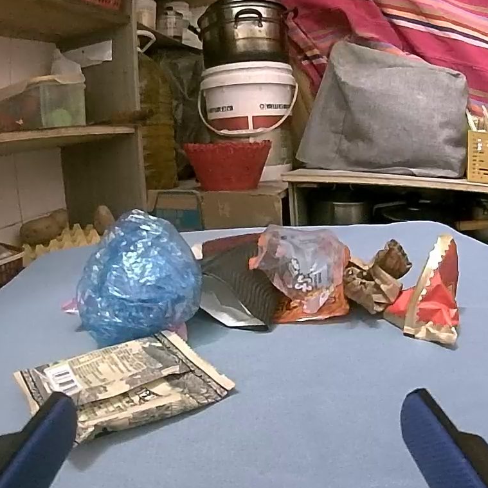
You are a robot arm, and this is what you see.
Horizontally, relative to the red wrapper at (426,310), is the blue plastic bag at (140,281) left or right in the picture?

left

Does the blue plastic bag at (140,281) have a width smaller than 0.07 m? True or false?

False.

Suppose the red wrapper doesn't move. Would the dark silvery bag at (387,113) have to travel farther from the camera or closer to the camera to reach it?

closer

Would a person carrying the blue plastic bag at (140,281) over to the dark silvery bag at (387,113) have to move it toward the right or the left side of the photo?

right

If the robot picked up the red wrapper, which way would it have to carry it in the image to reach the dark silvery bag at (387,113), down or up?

up

